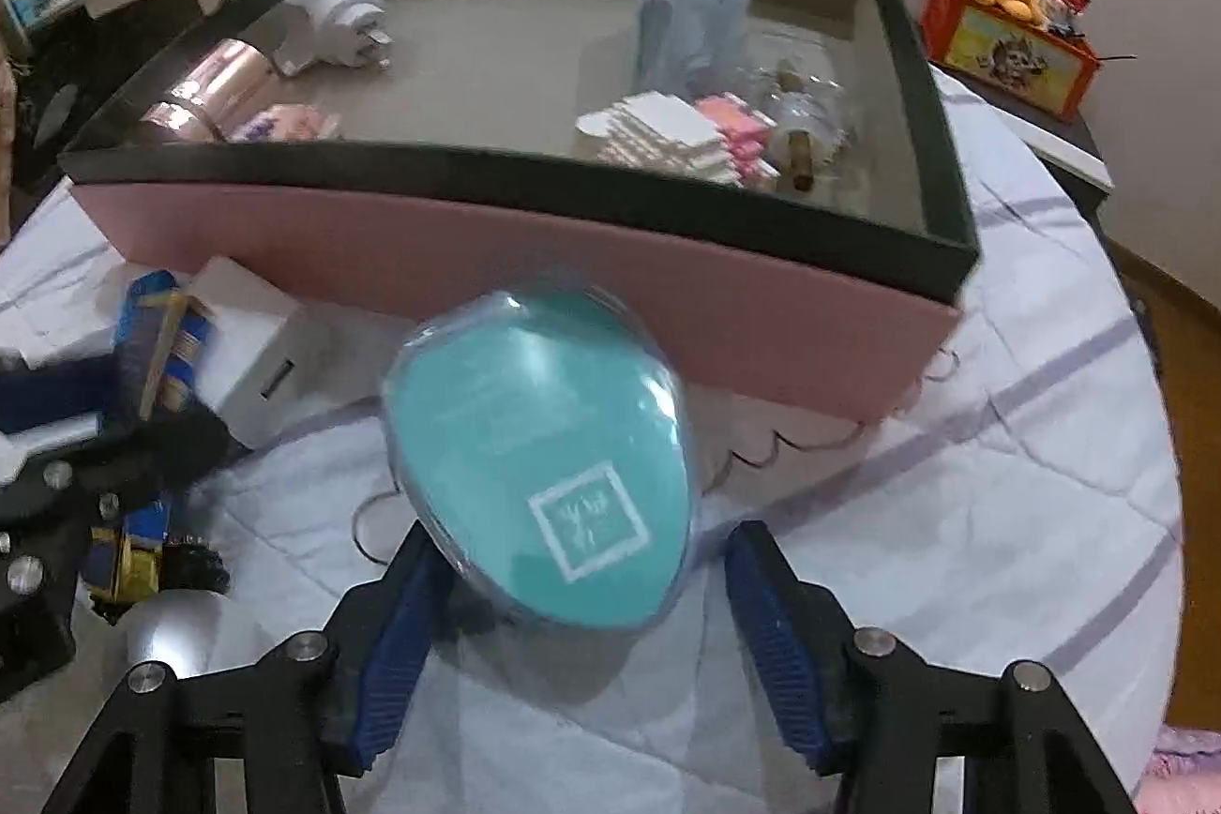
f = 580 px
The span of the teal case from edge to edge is 5.0 centimetres.
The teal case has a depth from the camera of 10.1 centimetres.
